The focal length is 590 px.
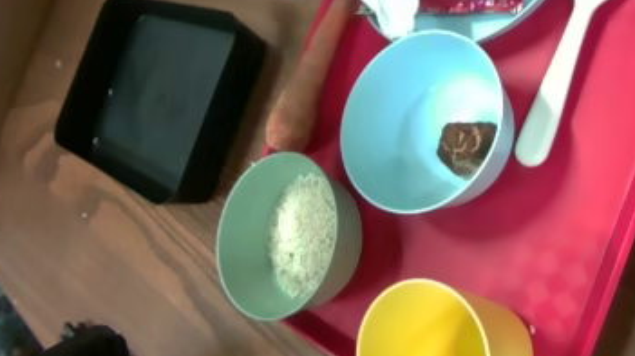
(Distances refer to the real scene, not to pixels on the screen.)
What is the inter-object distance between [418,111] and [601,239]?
15.2 cm

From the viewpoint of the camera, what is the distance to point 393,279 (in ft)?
1.332

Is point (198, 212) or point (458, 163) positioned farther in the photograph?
point (198, 212)

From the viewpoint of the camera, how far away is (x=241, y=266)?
47.1cm

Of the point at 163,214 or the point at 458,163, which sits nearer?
the point at 458,163

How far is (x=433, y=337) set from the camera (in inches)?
13.58

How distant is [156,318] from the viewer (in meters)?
0.578

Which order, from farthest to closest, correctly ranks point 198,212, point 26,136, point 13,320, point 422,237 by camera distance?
point 13,320, point 26,136, point 198,212, point 422,237

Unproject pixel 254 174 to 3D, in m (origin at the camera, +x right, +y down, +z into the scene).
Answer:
(-0.046, -0.003, 0.461)

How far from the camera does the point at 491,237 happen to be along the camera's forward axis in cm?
36.3

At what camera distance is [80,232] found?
703 mm

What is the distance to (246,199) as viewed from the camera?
1.550 ft

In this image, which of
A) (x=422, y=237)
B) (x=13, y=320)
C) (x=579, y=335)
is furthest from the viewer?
(x=13, y=320)

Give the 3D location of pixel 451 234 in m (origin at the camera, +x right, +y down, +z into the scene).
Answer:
(0.089, 0.037, 0.383)

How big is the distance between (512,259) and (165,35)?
476 mm

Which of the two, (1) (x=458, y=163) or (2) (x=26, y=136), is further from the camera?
(2) (x=26, y=136)

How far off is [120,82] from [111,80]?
16mm

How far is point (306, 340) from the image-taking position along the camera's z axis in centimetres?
45.1

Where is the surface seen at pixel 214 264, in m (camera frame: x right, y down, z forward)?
(-0.088, 0.075, 0.538)

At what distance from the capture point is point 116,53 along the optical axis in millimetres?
715

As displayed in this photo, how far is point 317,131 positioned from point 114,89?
0.337 meters

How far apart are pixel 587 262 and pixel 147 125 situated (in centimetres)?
48.3

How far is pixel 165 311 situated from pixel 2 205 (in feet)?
1.346
